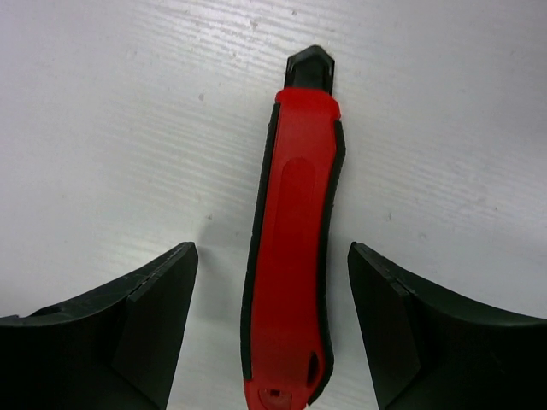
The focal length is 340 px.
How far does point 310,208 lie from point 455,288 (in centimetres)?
7.5

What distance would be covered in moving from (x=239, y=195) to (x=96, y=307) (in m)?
0.082

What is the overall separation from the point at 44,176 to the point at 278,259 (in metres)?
0.119

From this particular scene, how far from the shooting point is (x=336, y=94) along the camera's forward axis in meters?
0.142

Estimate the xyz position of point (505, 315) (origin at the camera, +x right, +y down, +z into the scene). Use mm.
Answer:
(48, 23, 68)

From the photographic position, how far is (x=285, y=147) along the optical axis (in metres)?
0.130

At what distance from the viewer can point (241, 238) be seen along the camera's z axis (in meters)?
0.152

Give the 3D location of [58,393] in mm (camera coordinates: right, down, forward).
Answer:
(-39, 35, 61)

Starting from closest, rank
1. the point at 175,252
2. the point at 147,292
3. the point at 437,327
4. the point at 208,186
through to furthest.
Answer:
the point at 437,327
the point at 147,292
the point at 175,252
the point at 208,186

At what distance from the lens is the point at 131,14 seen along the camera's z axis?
0.481ft

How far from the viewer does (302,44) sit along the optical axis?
0.462 ft

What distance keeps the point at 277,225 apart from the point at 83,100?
0.350 ft

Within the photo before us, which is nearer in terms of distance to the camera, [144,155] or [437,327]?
[437,327]

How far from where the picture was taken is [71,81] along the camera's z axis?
153mm

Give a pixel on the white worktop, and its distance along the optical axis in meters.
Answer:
(102, 103), 0.152 meters

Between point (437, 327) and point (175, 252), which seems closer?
point (437, 327)

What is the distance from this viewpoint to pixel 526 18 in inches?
5.18

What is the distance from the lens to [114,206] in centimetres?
15.7

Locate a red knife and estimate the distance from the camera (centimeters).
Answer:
(291, 257), 13.2 centimeters
